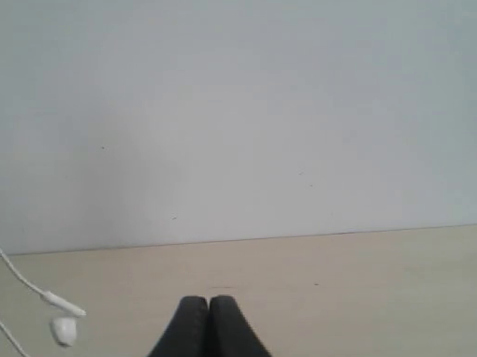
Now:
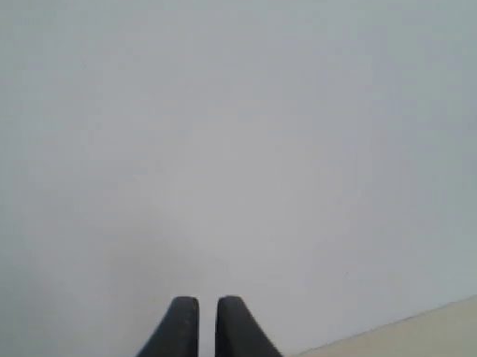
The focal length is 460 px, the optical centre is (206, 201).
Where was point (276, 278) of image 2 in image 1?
[230, 158]
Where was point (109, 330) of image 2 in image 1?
[46, 164]
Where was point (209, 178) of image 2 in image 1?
[194, 30]
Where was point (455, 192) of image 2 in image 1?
[428, 122]
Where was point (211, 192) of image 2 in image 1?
[192, 48]
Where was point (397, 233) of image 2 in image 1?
[360, 146]
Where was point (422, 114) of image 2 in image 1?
[429, 29]
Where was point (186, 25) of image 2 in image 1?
out of view
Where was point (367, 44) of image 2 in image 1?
out of view
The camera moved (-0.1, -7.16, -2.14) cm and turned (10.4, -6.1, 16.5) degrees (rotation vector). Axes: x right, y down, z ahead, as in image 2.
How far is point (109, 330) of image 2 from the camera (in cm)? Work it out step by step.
Match in image 1: (46, 164)
Lens distortion: small
Corrected for the turn = (46, 164) rotated by (-10.4, 6.1, -16.5) degrees = (105, 286)
Shift in y = 286 - 330 = -44 px
Pixels from centre = 286 - 201 = 85 px
Depth = (focal length * move down - pixels from centre * move ahead) / shift = (460 * (-7.16) - 85 * (-2.14)) / (-44) = (-3293.6 - (-181.9)) / (-44) = -3111.7 / (-44) = 70.7 cm
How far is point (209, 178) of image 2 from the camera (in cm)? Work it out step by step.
Match in image 1: (194, 30)
Lens distortion: small
Corrected for the turn = (194, 30) rotated by (-10.4, 6.1, -16.5) degrees = (208, 122)
Shift in y = 122 - 178 = -56 px
Pixels from centre = 122 - 201 = -79 px
Depth = (focal length * move down - pixels from centre * move ahead) / shift = (460 * (-7.16) - (-79) * (-2.14)) / (-56) = (-3293.6 - 169.06) / (-56) = -3462.66 / (-56) = 61.8 cm
